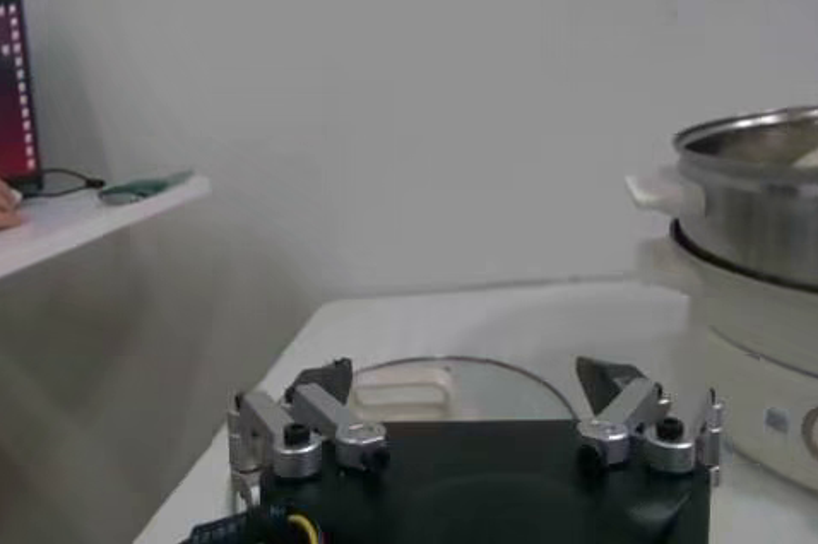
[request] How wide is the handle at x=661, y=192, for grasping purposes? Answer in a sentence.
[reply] To grasp the handle at x=661, y=192, the gripper must open about 0.049 m.
